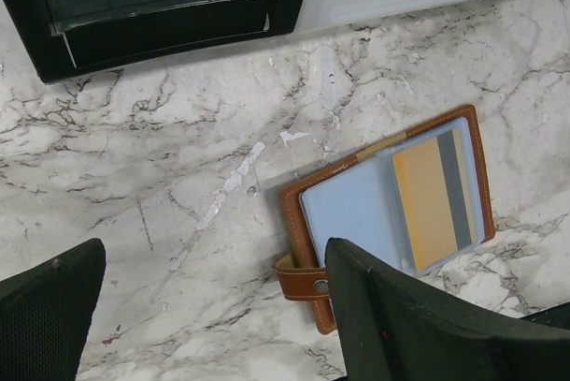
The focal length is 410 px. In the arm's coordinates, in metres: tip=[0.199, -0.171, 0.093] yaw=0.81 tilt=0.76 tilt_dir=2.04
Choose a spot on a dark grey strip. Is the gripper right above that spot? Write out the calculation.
Dark grey strip: pixel (449, 160)
Where the gripper would land: (174, 205)
Gap right in the image: about 0.181 m
Gap up in the image: about 0.022 m
Image right, in the arm's axes = (cos(yaw), sin(yaw)) = (cos(0.81), sin(0.81)) = (0.689, 0.724)
Image up, in the arm's axes = (-sin(yaw), cos(yaw)) = (-0.724, 0.689)
Move = gap right * image right + gap up * image up = 0.181 * (0.689, 0.724) + 0.022 * (-0.724, 0.689) = (0.109, 0.146) m
Goal = tip + move = (0.199, -0.171) + (0.109, 0.146) = (0.308, -0.025) m
Length of the move = sqrt(0.109^2 + 0.146^2) = 0.182 m
Lined up (within 0.02 m)? 0.182 >= 0.02, so no
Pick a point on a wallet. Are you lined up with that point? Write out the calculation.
Wallet: pixel (400, 199)
Where the gripper would land: (174, 205)
Gap right in the image: about 0.144 m
Gap up in the image: about -0.003 m
Image right, in the arm's axes = (cos(yaw), sin(yaw)) = (cos(0.81), sin(0.81)) = (0.689, 0.724)
Image up, in the arm's axes = (-sin(yaw), cos(yaw)) = (-0.724, 0.689)
Move = gap right * image right + gap up * image up = 0.144 * (0.689, 0.724) + (-0.003) * (-0.724, 0.689) = (0.101, 0.102) m
Goal = tip + move = (0.199, -0.171) + (0.101, 0.102) = (0.300, -0.069) m
Length of the move = sqrt(0.101^2 + 0.102^2) = 0.144 m
Lined up (within 0.02 m)? 0.144 >= 0.02, so no
